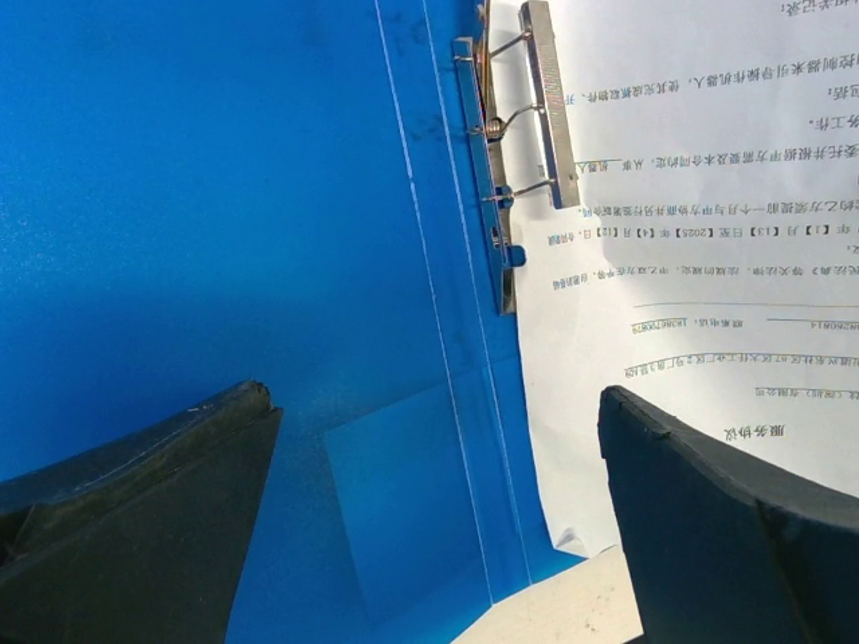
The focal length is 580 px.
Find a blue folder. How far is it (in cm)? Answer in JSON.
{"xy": [185, 224], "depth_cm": 16.5}
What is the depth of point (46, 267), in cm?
14.9
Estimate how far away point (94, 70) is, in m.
0.151
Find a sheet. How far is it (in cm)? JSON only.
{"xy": [801, 309], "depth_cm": 21.5}
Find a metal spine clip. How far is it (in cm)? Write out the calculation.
Location: (474, 57)
Edge pixels: (472, 162), (570, 146)
Size in pixels = √((570 − 472)² + (162 − 146)²) = 99 px
Physical size ≈ 3.5 cm
Distance = focal length × physical size ÷ size in pixels = 580 × 3.5 ÷ 99 = 20.5 cm
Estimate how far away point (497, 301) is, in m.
0.219
